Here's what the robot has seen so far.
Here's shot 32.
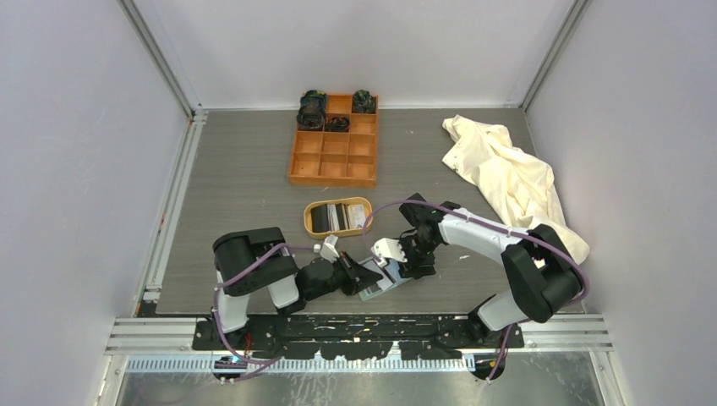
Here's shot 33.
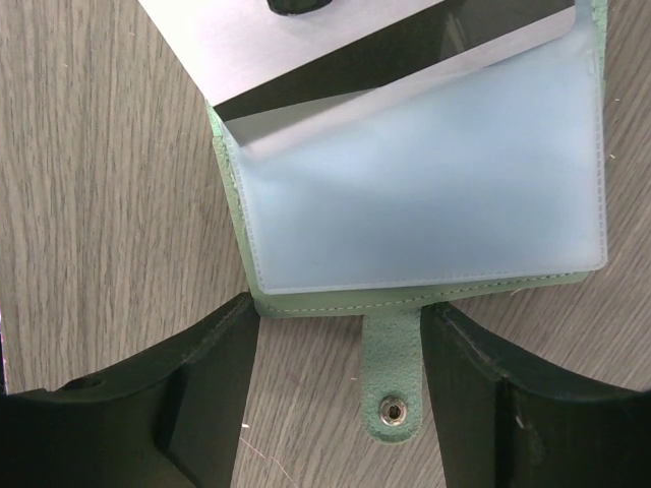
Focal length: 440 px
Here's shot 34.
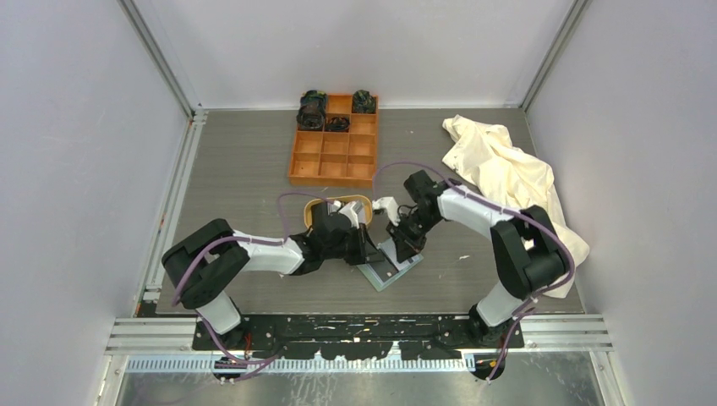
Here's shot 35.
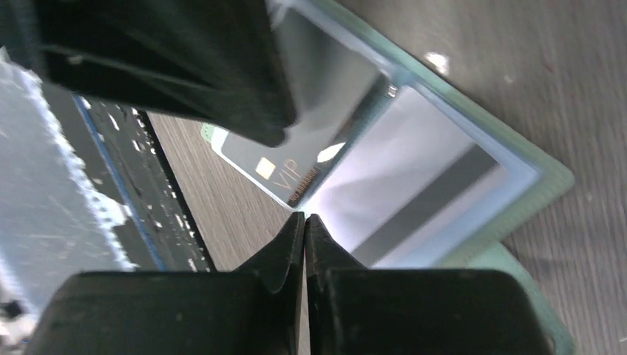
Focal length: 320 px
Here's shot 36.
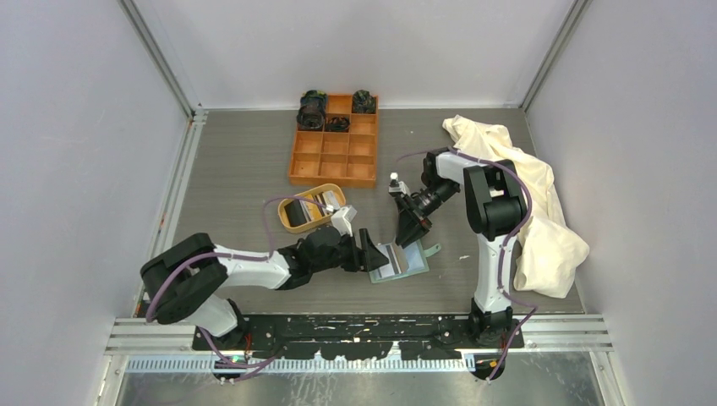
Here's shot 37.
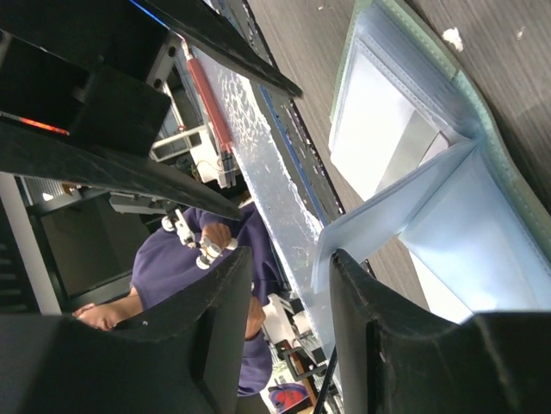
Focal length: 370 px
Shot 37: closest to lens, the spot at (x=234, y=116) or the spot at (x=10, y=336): The spot at (x=10, y=336).
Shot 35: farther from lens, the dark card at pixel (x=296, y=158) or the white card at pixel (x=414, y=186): The dark card.
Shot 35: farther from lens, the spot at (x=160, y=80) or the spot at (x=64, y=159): The spot at (x=64, y=159).
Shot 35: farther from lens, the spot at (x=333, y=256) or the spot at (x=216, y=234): The spot at (x=216, y=234).
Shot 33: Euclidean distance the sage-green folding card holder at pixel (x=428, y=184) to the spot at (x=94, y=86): 3.8 in.
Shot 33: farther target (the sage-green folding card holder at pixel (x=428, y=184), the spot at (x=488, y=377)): The sage-green folding card holder at pixel (x=428, y=184).
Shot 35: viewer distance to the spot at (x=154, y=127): 9.0 in.
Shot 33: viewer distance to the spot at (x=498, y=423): 2.8 in.
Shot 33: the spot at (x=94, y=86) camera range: 5.0 in.
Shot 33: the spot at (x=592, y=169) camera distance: 4.2 in.
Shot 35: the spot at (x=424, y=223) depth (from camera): 5.8 in.
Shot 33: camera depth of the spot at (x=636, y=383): 6.1 in.
